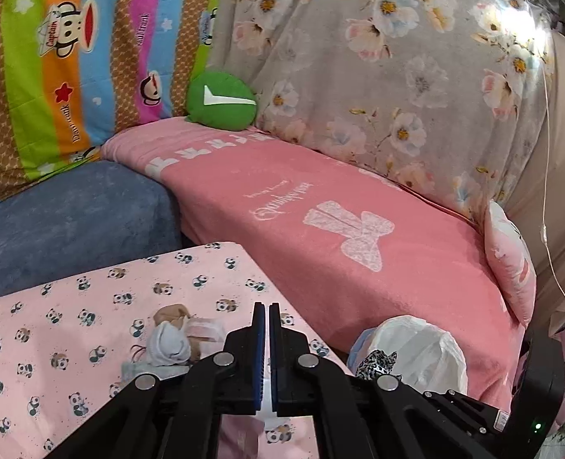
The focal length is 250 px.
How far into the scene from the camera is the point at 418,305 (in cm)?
46.1

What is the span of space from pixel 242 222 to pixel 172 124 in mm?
688

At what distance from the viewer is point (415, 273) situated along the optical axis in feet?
1.783

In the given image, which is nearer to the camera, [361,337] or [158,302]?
[158,302]

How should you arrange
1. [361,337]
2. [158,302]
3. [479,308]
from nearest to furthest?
[158,302] → [361,337] → [479,308]

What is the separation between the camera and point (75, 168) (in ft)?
2.203

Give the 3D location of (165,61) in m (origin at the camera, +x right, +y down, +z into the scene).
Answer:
(-0.457, -0.690, 0.778)

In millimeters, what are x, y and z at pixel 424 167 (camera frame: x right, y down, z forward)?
(585, -260, 905)

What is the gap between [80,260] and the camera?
44.6cm

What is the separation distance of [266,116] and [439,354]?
1163 mm

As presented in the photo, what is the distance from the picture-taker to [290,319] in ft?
1.362

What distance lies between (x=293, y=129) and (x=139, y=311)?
1.036 meters

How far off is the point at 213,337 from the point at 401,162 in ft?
3.200

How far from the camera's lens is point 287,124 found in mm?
1130

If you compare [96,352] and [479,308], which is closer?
[96,352]

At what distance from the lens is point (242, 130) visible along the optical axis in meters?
1.179

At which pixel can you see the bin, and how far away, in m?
[416,354], 0.464 m

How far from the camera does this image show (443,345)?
41.5cm
